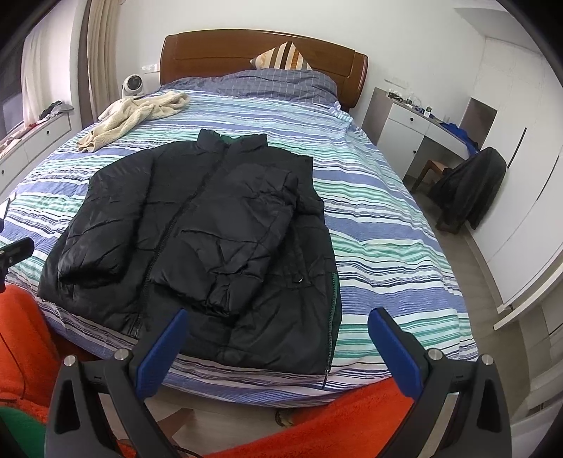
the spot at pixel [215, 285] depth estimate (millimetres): 239
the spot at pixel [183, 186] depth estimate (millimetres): 382
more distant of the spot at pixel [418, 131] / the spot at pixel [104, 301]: spot at pixel [418, 131]
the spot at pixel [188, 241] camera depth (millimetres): 283
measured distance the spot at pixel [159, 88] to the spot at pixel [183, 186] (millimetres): 1705
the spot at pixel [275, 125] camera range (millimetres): 803
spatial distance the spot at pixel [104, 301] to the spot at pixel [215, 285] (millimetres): 153
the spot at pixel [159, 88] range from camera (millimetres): 1271
